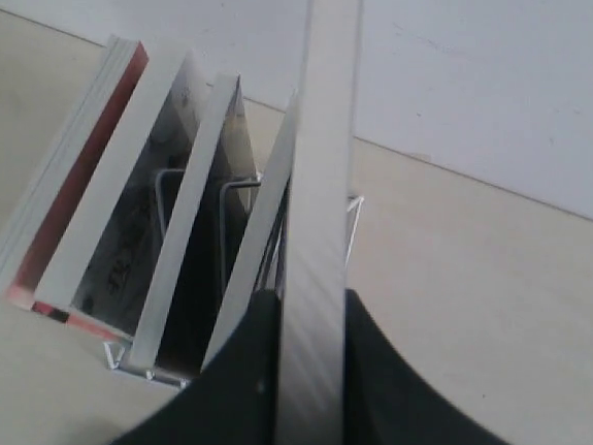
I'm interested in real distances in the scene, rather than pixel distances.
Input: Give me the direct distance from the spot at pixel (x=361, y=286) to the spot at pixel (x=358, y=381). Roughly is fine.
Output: 35 centimetres
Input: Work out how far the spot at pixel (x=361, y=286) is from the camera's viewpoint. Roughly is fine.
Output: 43 centimetres
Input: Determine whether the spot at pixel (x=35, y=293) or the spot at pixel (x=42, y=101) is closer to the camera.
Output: the spot at pixel (x=35, y=293)
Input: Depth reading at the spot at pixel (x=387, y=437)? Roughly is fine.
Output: 7 centimetres
